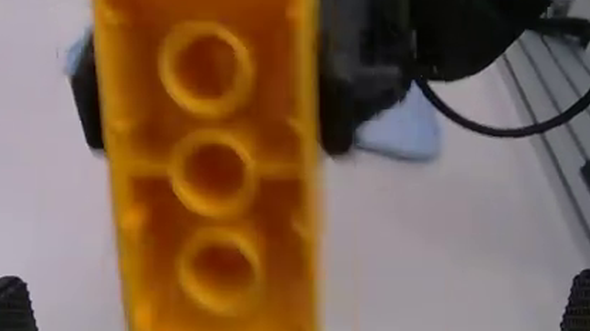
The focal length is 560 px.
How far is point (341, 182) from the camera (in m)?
0.491
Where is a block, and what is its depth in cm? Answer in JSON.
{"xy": [205, 40], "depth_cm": 7.8}
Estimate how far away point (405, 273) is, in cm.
41.6
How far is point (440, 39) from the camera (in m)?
0.168
